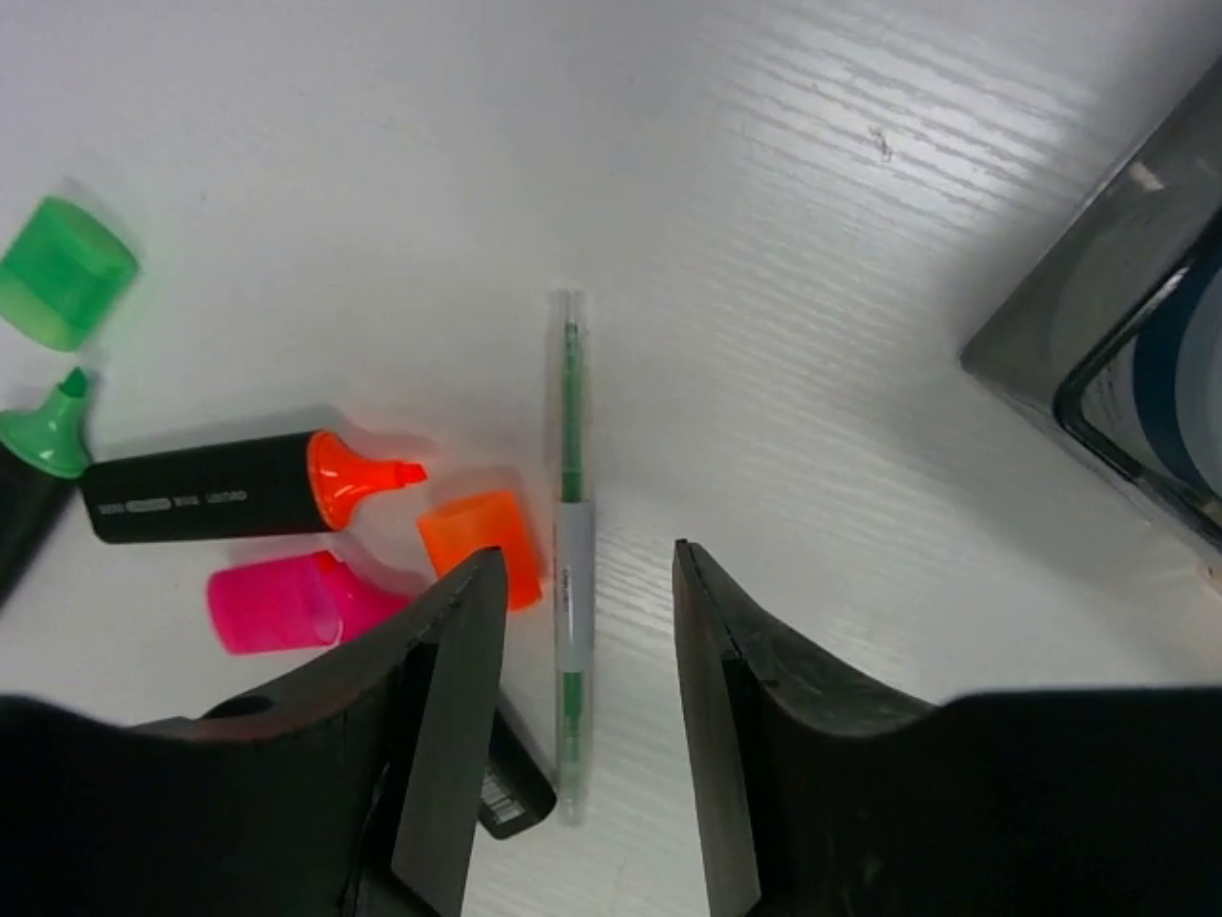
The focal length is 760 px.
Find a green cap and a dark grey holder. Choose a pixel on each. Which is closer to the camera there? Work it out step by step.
Green cap: at (65, 268), depth ≈ 19.0 cm
Dark grey holder: at (1072, 319), depth ≈ 15.2 cm
Compare the depths: 15.2 < 19.0
Closer: dark grey holder
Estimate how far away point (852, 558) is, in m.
0.20
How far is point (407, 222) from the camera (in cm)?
18.8
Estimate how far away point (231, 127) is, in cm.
18.6
